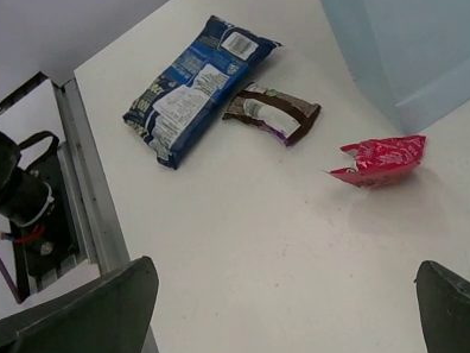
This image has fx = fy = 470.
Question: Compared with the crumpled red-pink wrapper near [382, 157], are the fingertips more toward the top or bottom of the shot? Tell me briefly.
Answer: The fingertips are nearer the bottom of the shot than the crumpled red-pink wrapper near [382, 157].

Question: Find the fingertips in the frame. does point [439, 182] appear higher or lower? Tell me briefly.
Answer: Point [439, 182] is higher in the frame.

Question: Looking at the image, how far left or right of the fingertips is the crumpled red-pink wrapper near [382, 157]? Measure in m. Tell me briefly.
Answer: About 0.076m right.

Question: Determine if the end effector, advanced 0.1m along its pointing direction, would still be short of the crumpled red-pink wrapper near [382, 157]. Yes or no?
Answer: yes

